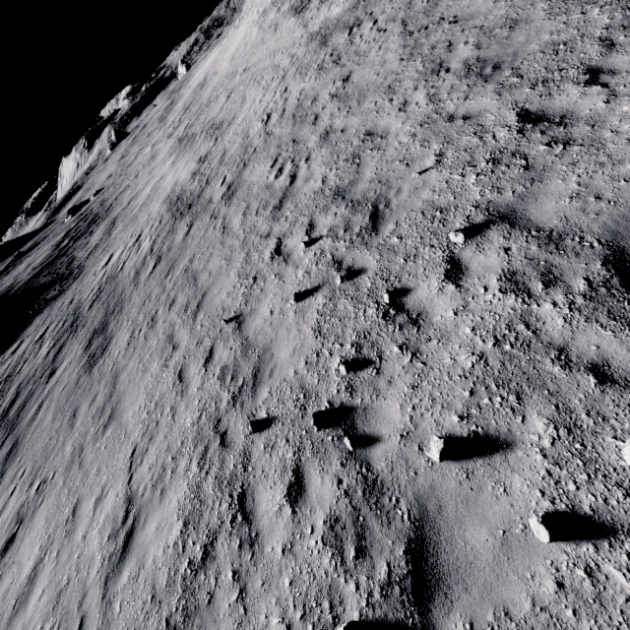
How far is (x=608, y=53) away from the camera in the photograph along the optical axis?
5332mm

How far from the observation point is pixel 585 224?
4184mm

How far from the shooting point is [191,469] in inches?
243

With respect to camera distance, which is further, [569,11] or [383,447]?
[569,11]

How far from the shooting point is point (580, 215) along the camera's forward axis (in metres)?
4.29

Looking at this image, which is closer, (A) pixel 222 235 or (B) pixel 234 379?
(B) pixel 234 379

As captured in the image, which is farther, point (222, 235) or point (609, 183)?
point (222, 235)

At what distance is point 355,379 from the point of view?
5039mm

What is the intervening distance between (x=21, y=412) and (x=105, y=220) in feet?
69.0

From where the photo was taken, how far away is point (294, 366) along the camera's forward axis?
19.5ft

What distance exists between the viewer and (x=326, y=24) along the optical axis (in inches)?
672

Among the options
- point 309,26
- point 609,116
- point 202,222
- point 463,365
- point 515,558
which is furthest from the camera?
point 309,26

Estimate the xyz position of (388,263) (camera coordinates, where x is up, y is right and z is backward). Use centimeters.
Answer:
(97, 137, -589)

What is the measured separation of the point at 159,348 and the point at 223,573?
6597 mm

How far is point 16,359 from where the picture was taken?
61.1 ft

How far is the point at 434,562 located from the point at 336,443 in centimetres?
179

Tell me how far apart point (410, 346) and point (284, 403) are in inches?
95.7

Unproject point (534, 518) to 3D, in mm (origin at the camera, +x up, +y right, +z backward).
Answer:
(-1959, 2110, -3035)

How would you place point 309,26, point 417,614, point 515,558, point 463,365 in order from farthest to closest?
point 309,26 > point 463,365 > point 417,614 > point 515,558

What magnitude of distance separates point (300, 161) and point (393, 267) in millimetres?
6509

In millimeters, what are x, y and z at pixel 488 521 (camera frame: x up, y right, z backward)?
(-2141, 1803, -3270)

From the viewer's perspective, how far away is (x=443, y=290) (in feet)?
16.2

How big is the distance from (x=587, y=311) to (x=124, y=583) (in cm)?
846
